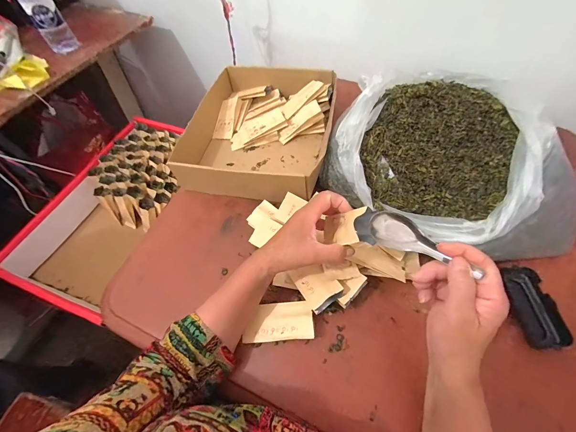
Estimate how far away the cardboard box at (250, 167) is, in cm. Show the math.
Opposite edges: (175, 144), (328, 144)
True span ≈ 33.5 cm
Apparent span = 328 − 175 = 153 px
Focal length ≈ 270 px
Distance from the camera = focal length × true span ÷ apparent span = 270 × 33.5 ÷ 153 = 59.1 cm
